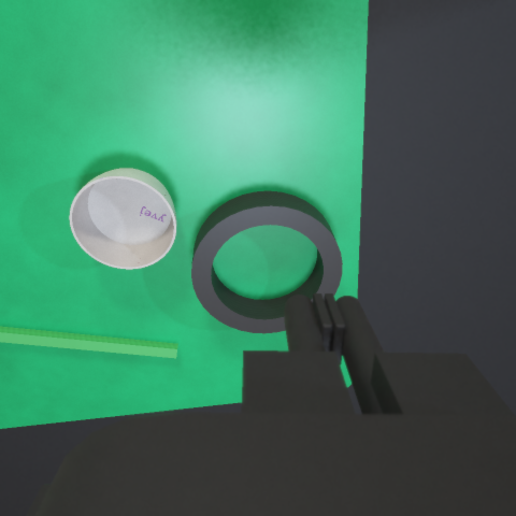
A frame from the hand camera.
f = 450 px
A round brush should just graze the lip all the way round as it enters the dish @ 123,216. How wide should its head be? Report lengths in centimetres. 6.1
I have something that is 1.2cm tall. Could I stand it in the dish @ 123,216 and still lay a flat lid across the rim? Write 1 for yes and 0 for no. 1
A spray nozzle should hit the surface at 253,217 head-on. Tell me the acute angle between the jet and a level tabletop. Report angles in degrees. 90
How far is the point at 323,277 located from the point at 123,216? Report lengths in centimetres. 14.0
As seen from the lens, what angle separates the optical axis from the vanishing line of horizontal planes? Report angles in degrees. 59
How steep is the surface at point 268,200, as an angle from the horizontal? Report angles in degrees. 90
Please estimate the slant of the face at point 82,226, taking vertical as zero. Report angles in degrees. 8
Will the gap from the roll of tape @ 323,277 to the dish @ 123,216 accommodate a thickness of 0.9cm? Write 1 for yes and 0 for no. 1
